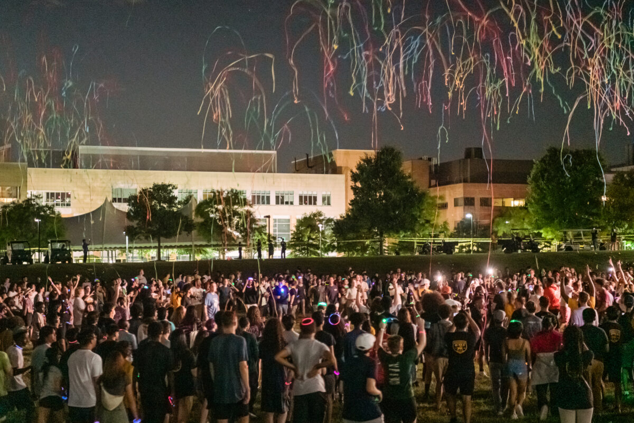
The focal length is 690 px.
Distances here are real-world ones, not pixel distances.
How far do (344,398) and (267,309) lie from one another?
1223 cm

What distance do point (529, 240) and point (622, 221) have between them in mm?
23849

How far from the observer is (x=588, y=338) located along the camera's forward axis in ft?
28.6

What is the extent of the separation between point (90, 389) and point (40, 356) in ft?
3.63

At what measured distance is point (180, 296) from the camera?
15.4 meters

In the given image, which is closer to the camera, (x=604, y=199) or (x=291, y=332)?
(x=291, y=332)

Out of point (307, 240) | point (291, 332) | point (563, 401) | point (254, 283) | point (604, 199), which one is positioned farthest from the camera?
point (307, 240)

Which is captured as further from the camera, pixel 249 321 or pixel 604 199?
pixel 604 199

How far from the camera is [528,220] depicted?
71.9m

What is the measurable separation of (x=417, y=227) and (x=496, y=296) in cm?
4580

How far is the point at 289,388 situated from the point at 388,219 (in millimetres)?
48191

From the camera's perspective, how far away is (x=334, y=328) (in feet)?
30.4

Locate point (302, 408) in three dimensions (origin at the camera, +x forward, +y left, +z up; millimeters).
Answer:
(6879, 145, -1974)

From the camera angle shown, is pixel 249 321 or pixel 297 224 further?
pixel 297 224

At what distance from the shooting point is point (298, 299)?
22047mm

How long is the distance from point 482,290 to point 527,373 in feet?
19.0

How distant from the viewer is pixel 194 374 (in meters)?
8.08

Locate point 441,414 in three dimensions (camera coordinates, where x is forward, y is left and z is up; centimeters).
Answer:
(955, -173, -281)

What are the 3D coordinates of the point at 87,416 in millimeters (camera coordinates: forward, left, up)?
(6895, 2297, -2058)

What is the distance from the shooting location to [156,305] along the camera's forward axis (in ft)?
42.5

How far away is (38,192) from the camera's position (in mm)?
76000

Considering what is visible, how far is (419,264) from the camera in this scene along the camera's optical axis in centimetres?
3591

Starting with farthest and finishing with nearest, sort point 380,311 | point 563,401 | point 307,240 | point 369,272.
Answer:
point 307,240 → point 369,272 → point 380,311 → point 563,401
